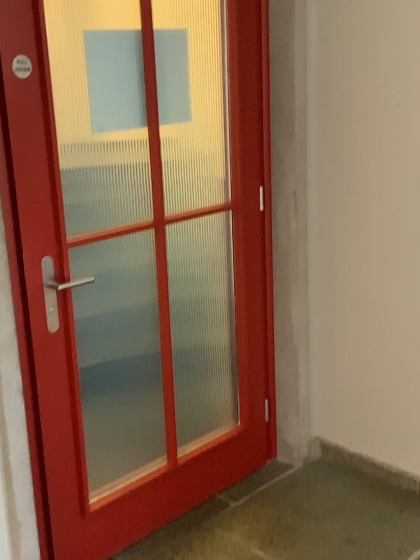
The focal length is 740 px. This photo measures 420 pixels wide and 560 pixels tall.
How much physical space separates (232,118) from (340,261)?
708mm

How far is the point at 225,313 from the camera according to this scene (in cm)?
276

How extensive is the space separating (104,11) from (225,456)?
1.68 meters

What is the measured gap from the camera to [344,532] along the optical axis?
2599 millimetres

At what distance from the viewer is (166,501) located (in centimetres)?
265

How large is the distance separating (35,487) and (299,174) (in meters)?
1.45

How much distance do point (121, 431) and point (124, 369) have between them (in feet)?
0.70

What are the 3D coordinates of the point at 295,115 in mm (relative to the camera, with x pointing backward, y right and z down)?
(-2684, 310, -598)

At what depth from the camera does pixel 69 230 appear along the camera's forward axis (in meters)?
2.20

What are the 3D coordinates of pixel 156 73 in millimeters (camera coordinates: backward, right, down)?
(-2329, -171, -658)

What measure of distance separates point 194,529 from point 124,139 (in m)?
1.39

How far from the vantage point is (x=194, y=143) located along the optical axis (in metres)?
2.51

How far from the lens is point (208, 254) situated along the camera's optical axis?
273cm

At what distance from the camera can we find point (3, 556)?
6.93ft

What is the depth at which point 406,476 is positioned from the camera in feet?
9.30

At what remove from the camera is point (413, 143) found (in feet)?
8.27

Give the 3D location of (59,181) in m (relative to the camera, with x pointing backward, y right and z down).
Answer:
(-2.13, -0.44, -0.29)
